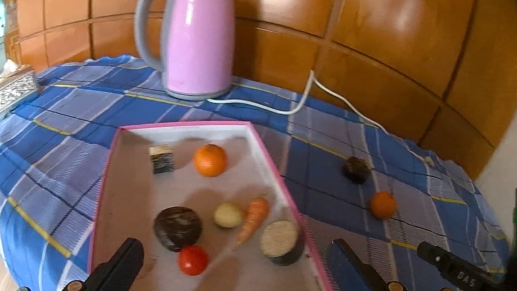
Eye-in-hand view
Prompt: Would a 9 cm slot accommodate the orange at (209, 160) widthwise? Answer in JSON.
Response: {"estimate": true}

